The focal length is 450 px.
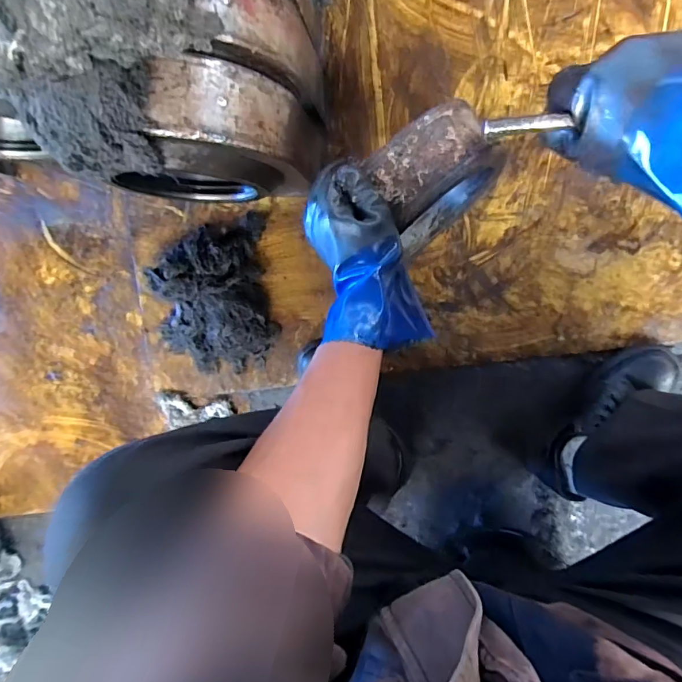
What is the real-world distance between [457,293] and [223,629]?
57.0 centimetres

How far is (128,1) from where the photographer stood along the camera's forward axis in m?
0.38

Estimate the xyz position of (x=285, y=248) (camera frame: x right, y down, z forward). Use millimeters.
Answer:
(-88, -161, 767)

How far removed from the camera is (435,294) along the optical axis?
2.351 ft

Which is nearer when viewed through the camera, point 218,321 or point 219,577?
point 219,577

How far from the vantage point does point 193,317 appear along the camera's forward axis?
2.552 feet

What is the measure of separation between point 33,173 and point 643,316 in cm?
108.3

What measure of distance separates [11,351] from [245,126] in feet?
2.40

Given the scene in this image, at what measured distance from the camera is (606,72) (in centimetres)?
24.8

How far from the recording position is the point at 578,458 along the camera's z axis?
58.6 cm

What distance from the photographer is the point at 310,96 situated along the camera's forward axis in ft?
1.97

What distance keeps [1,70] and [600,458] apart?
72.7 cm

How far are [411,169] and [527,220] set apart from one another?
1.012 ft

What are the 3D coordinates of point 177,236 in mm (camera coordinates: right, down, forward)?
(-279, -188, 816)

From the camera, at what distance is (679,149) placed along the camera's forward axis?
229mm

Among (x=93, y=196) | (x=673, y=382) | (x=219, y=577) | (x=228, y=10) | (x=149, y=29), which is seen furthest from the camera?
(x=93, y=196)

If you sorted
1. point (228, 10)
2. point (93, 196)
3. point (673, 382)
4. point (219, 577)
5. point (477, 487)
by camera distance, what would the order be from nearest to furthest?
point (219, 577)
point (228, 10)
point (673, 382)
point (477, 487)
point (93, 196)

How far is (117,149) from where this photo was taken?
46.3cm

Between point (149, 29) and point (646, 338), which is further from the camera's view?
point (646, 338)

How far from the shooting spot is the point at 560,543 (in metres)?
0.71

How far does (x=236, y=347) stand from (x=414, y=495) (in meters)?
0.39

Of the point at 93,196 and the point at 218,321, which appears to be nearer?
the point at 218,321

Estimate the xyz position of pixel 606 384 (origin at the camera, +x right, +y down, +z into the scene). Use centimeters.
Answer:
(40.2, 6.5, 63.1)
